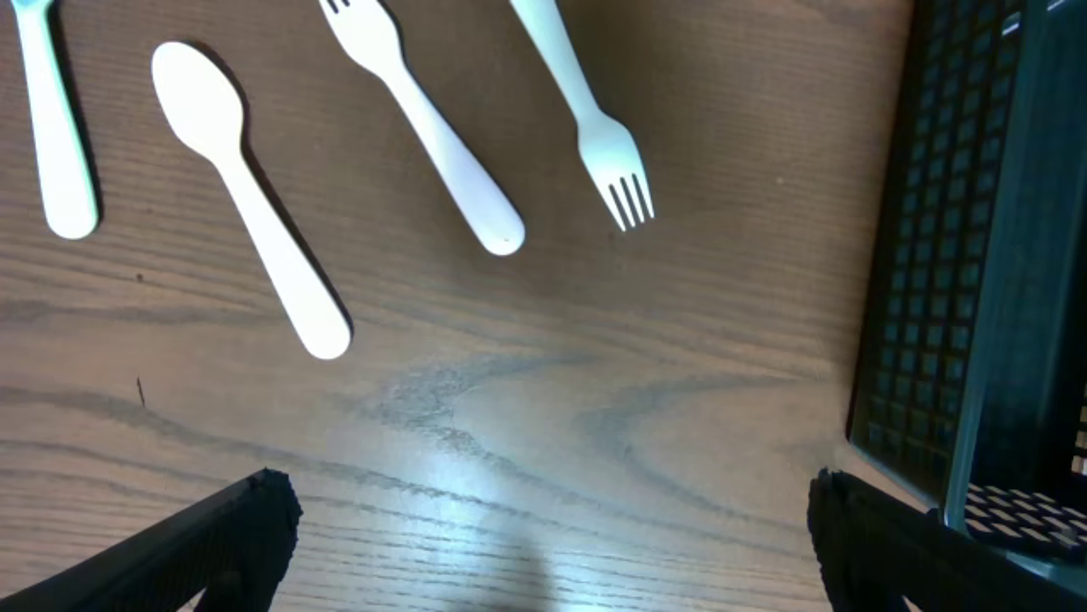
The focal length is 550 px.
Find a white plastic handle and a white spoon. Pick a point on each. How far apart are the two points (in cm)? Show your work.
White plastic handle: at (315, 313), depth ≈ 26.4 cm
White spoon: at (197, 96), depth ≈ 25.8 cm
Difference in the image plane ≈ 11.6 cm
Depth difference = 26.4 - 25.8 = 0.6 cm
Distance = √(difference in the image plane² + depth difference²) = √(11.6² + 0.6²) = 11.6 cm
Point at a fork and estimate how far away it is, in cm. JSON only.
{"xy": [608, 155], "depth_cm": 26.3}
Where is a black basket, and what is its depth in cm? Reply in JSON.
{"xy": [972, 362], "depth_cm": 19.7}
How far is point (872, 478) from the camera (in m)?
0.281
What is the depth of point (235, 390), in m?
0.264
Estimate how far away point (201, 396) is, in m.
0.263
